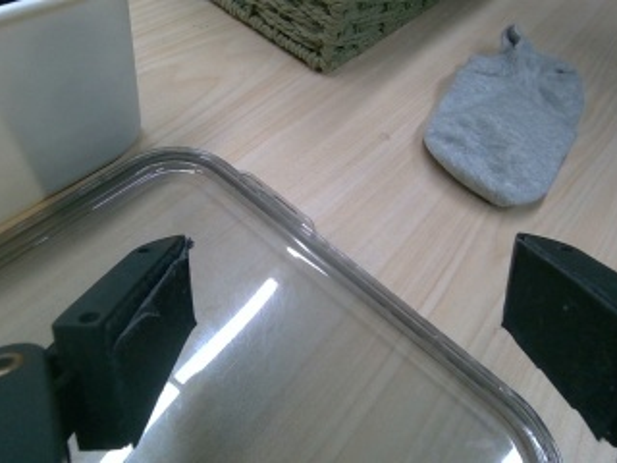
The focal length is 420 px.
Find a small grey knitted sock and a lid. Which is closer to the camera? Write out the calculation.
Small grey knitted sock: pixel (500, 136), depth ≈ 22.7 cm
Lid: pixel (319, 377), depth ≈ 14.4 cm
Depths: 14.4 < 22.7
Closer: lid
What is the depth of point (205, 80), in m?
0.22
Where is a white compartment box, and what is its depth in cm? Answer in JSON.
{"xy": [20, 116], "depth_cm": 12.6}
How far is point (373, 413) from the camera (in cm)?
14.0
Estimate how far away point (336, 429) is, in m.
0.14
